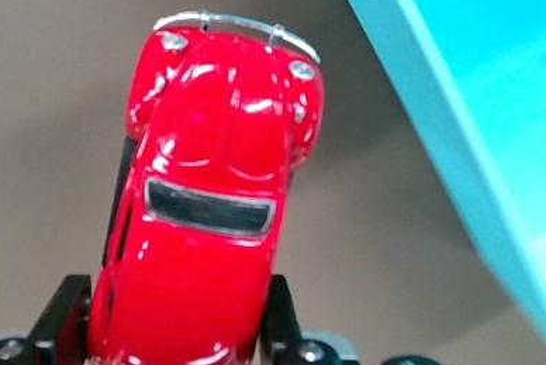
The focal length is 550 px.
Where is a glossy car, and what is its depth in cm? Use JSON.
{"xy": [224, 114], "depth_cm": 12.3}
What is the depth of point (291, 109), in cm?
13.0
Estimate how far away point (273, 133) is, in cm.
12.4
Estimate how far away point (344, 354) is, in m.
0.131
